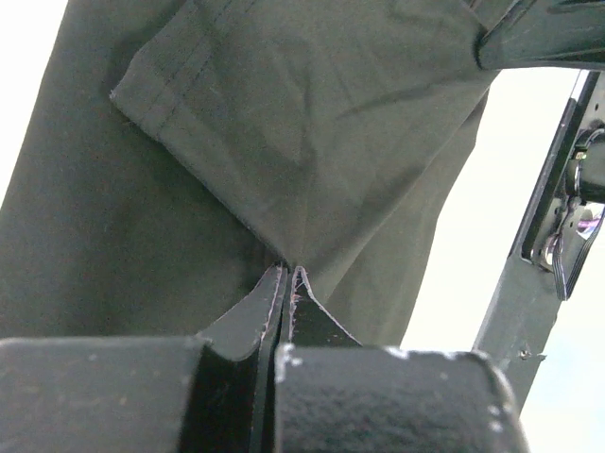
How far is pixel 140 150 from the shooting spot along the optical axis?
5.09 inches

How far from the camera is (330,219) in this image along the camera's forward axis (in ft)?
0.561

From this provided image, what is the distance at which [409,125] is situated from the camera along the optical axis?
178mm

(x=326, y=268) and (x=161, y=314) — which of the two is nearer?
(x=161, y=314)

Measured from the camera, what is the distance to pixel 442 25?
0.159 m

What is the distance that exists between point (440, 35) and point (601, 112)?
26.7 cm

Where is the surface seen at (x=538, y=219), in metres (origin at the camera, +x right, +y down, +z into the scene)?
(0.206, -0.010, 0.320)

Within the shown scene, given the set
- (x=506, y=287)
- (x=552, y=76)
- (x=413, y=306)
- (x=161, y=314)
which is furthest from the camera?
(x=506, y=287)

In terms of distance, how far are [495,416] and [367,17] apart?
163mm

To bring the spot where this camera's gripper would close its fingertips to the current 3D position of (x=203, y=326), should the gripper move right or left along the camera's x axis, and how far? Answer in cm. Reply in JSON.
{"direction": "left", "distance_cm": 3.5}

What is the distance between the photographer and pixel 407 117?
17.6cm

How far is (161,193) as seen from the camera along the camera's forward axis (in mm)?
136

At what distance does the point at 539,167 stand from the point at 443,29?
0.207 meters

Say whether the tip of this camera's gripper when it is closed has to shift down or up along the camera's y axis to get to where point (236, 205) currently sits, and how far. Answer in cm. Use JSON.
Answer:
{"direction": "up", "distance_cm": 2.7}

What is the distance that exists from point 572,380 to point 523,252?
262mm

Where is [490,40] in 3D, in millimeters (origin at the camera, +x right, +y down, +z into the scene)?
(79, -80, 154)

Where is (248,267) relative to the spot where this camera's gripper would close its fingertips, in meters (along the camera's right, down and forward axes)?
(-0.017, -0.002, 0.008)

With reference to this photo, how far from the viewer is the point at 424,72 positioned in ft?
0.550

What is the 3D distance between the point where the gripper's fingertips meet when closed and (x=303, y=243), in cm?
2.0

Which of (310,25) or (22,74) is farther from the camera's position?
(310,25)

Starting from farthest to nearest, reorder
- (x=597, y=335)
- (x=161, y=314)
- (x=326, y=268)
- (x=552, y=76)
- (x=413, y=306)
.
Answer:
1. (x=597, y=335)
2. (x=552, y=76)
3. (x=413, y=306)
4. (x=326, y=268)
5. (x=161, y=314)

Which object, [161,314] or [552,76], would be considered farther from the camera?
[552,76]

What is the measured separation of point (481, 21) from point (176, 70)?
0.128m

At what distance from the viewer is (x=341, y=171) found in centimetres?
17.0

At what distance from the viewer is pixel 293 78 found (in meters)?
0.148

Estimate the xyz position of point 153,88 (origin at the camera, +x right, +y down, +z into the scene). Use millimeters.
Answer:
(-49, -47, 123)

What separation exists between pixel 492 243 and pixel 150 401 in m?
0.314
